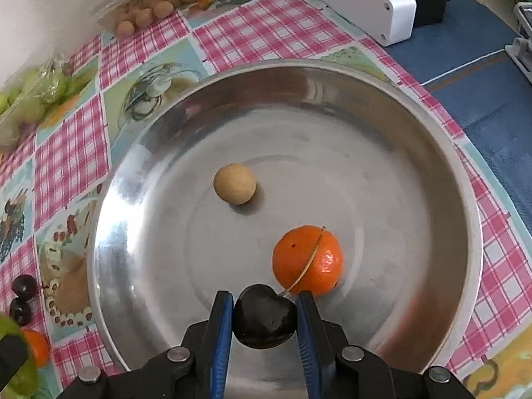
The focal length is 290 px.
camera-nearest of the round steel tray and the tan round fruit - The round steel tray
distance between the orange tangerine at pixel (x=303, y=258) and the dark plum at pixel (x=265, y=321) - 1.5 inches
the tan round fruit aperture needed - 1.0 inches
